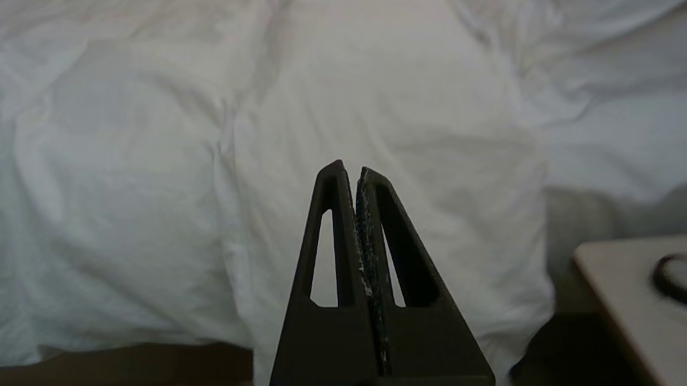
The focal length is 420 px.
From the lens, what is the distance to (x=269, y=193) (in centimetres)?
38.6

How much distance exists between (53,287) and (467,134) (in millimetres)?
477

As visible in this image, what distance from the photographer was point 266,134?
15.85 inches

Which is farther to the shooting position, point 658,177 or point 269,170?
point 658,177

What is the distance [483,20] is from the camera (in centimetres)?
63.4

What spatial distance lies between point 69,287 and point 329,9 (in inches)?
18.00

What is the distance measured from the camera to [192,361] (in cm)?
76.5

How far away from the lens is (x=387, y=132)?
16.39 inches

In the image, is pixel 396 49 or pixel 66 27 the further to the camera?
pixel 66 27

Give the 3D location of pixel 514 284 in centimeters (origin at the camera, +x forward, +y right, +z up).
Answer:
(40.8, 16.7, -9.0)

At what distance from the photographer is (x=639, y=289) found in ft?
1.337

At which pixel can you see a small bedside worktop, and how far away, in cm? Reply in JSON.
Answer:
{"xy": [639, 313], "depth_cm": 38.9}

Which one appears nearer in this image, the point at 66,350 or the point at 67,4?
the point at 66,350

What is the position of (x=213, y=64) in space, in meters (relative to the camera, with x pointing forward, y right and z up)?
(0.552, -0.176, 0.174)

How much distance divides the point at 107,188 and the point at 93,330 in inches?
6.76

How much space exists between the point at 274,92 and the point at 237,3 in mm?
433

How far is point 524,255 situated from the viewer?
40.9 centimetres

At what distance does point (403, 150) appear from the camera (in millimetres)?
413
